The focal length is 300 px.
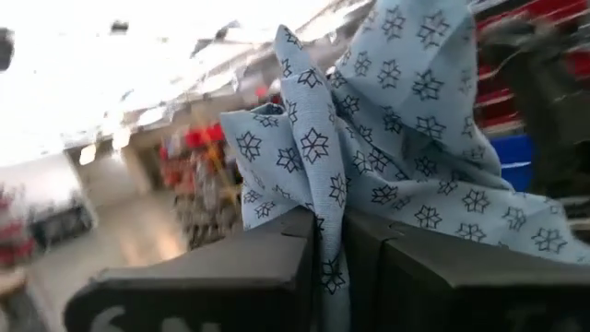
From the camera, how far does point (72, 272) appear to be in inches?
149.51

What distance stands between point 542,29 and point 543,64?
0.067m

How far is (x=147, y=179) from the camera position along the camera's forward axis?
4.527 metres

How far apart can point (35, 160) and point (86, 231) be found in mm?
1165

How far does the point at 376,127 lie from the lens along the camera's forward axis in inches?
4.88

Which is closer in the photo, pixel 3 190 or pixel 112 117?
pixel 3 190

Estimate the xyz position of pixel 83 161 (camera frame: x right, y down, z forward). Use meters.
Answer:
(-3.087, -0.097, 4.264)

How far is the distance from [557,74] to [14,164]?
5.231 m

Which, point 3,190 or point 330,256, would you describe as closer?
point 330,256

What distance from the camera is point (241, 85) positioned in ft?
15.872

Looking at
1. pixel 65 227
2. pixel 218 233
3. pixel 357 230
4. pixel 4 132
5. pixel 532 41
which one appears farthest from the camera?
pixel 65 227

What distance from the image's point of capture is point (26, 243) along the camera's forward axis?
12.598 ft

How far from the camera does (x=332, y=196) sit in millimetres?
99

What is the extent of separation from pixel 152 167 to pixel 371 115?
4991 mm

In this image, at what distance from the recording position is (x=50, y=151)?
407.1 cm

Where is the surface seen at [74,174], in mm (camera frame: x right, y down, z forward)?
(-3201, 88, 4236)

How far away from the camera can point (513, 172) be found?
2.022 ft

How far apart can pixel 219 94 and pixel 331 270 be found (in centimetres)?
495.8

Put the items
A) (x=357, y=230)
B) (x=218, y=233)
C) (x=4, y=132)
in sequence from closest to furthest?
1. (x=357, y=230)
2. (x=218, y=233)
3. (x=4, y=132)

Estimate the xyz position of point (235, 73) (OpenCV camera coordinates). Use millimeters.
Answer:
(-995, -1533, 4794)

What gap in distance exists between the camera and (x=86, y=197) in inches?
167.33

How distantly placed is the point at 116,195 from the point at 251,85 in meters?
2.646
